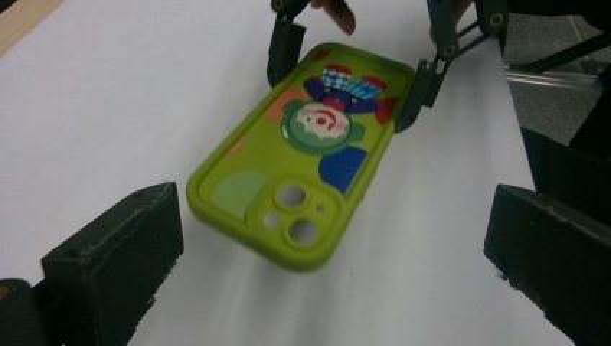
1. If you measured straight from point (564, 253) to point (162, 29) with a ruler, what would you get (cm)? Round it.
~38 cm.
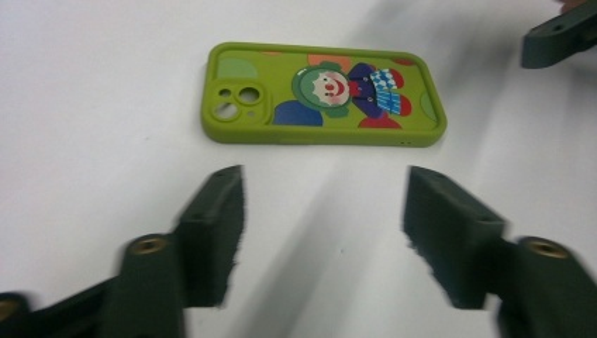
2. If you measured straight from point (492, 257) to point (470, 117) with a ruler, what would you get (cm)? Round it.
~17 cm.
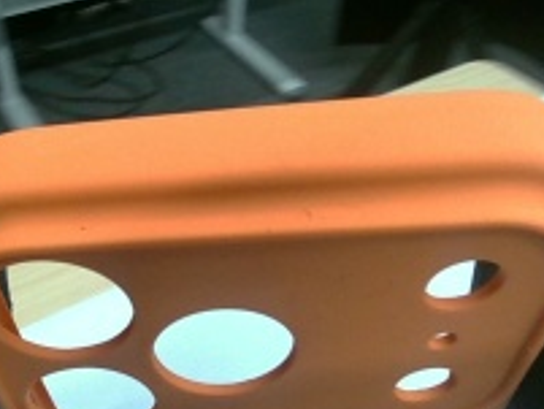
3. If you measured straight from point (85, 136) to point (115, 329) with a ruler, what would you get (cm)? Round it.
~32 cm.
